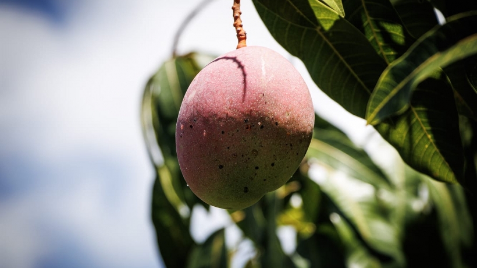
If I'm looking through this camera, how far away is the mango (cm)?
around 43 cm
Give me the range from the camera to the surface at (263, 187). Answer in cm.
around 44 cm
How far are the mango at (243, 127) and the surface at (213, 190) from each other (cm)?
around 5 cm
